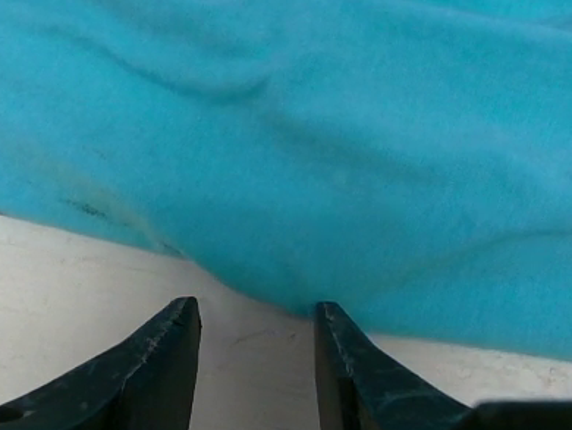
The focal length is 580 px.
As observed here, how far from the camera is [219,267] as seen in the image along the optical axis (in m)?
0.15

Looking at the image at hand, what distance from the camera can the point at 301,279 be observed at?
15.0 centimetres

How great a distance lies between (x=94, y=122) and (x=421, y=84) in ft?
0.30

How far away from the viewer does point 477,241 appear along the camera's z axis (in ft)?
0.47

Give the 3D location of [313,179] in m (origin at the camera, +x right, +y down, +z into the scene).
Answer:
(0.007, -0.009, 0.152)

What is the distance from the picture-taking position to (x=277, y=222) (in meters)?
0.15

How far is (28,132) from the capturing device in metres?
0.17

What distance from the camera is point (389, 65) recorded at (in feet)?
0.50

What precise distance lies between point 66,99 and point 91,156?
19 millimetres

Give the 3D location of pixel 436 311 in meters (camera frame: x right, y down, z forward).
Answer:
(0.038, 0.025, 0.145)

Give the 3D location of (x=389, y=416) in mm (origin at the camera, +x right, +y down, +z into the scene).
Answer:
(14, 26, 74)

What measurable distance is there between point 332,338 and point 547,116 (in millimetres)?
82

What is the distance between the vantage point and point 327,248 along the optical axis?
5.85 inches

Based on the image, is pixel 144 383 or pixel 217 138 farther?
pixel 217 138

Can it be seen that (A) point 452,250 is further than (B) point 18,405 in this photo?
Yes

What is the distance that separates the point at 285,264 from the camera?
150 mm

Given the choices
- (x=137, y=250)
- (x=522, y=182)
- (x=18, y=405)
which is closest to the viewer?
(x=18, y=405)

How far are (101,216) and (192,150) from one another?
0.106 feet

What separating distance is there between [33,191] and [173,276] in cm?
4.9

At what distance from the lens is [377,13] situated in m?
0.15

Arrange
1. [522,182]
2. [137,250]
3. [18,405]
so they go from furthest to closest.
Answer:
[137,250], [522,182], [18,405]

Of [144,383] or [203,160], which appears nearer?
[144,383]

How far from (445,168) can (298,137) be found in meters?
0.04
